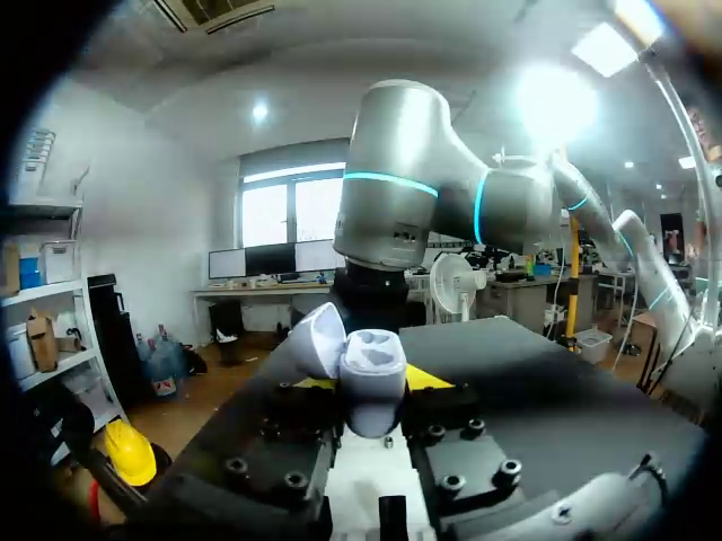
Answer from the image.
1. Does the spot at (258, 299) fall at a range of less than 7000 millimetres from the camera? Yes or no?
yes
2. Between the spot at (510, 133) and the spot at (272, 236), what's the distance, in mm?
Close to 3487 millimetres.
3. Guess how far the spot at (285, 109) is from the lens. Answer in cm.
I'd say 205.2 centimetres.
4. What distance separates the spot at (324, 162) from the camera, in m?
That's 2.779 metres.
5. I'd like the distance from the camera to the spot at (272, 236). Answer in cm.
The spot at (272, 236) sits about 295.3 centimetres away.
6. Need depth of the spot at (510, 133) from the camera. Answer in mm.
About 2320 millimetres.
